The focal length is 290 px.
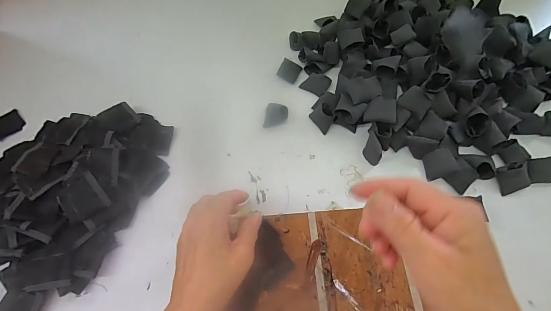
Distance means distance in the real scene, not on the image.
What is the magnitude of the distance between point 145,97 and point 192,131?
126 millimetres

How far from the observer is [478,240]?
0.555 ft

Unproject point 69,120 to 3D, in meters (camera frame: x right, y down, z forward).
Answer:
(-0.306, -0.052, 0.431)

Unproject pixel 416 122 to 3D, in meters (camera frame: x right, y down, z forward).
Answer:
(0.205, -0.047, 0.420)

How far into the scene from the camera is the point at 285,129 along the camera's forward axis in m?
0.46

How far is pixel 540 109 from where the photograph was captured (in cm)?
46.0

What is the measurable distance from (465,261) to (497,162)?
33.2cm

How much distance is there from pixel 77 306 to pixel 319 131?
1.284ft

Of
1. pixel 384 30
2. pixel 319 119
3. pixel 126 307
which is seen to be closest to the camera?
pixel 126 307

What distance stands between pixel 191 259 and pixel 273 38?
0.47 m

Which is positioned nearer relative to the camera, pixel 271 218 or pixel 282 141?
pixel 271 218

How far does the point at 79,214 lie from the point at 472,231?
1.340ft

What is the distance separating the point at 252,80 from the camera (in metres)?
0.52

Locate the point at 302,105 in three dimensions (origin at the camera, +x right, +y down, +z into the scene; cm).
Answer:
(4.4, -8.1, 47.1)

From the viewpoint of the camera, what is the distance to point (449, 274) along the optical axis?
16.4 cm

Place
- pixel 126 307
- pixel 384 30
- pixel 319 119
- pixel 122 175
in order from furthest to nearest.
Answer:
pixel 384 30
pixel 319 119
pixel 122 175
pixel 126 307

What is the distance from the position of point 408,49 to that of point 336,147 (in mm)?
211

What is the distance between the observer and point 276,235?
0.36m

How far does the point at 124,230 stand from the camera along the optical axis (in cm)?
38.5

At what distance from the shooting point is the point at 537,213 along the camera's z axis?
381 mm

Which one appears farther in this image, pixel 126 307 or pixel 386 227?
pixel 126 307

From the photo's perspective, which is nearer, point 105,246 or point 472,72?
point 105,246

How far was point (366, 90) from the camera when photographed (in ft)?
1.41
